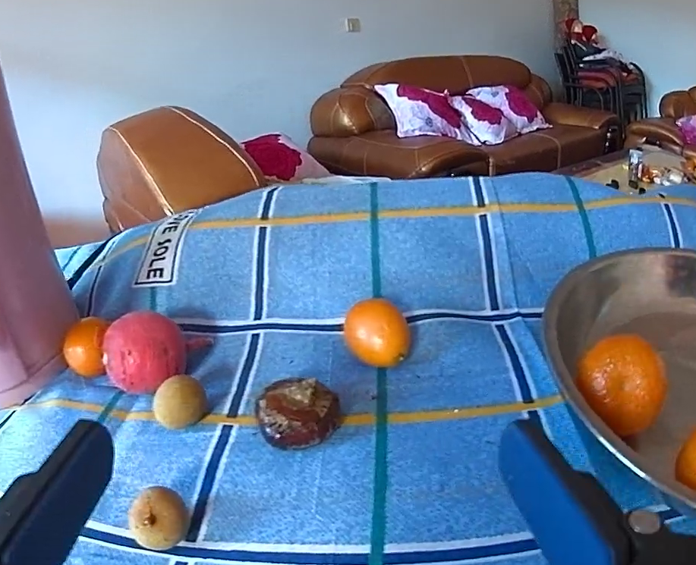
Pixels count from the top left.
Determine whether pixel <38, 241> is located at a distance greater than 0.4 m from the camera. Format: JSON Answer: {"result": false}
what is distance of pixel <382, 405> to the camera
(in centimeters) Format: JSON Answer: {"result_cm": 23.4}
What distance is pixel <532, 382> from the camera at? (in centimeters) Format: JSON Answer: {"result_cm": 23.6}
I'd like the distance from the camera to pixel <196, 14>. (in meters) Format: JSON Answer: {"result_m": 2.039}
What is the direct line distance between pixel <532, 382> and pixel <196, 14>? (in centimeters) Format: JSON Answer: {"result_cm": 247.4}
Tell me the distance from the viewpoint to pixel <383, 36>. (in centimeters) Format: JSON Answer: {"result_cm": 270.7}
